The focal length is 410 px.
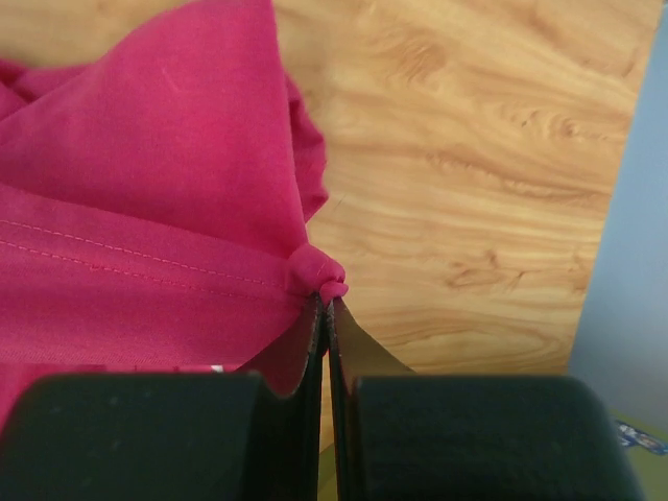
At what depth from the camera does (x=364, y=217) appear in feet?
0.829

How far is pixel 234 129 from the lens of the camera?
0.162 meters

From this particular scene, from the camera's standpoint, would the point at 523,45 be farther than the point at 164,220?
Yes

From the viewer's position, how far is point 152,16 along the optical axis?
18.0cm

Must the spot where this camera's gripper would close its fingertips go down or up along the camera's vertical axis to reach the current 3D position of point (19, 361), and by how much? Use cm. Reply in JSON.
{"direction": "down", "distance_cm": 2.4}

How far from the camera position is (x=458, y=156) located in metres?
0.277

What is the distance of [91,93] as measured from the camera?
0.477ft

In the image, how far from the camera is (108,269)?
14.7cm

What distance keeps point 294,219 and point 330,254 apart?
0.076m

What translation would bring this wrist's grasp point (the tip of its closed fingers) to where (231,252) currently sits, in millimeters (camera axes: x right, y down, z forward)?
(-37, -19, 10)

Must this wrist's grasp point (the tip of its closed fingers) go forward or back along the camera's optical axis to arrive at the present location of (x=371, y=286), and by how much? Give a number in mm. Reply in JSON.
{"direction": "forward", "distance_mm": 117}

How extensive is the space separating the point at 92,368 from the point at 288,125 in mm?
134

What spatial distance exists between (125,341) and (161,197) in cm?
5.8

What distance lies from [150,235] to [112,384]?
12.8cm

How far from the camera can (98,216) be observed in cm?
14.5

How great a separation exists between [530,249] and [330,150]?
0.664 ft

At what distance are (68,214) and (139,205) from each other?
2.5 cm

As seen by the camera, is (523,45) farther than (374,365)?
Yes

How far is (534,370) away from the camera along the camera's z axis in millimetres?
372

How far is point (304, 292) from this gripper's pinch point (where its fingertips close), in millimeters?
9

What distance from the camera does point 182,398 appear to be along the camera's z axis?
1.25 inches

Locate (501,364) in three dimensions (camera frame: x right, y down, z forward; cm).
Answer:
(14.9, 10.0, 34.7)

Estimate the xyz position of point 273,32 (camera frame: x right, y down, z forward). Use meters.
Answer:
(-0.021, -0.084, 0.156)

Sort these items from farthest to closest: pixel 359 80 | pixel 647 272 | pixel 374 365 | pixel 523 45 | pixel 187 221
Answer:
pixel 647 272 → pixel 523 45 → pixel 359 80 → pixel 187 221 → pixel 374 365

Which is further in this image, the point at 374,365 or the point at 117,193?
the point at 117,193

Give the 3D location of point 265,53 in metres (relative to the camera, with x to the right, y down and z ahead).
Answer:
(-0.025, -0.076, 0.157)

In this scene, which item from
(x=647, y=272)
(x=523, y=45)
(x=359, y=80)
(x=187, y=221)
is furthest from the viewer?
(x=647, y=272)
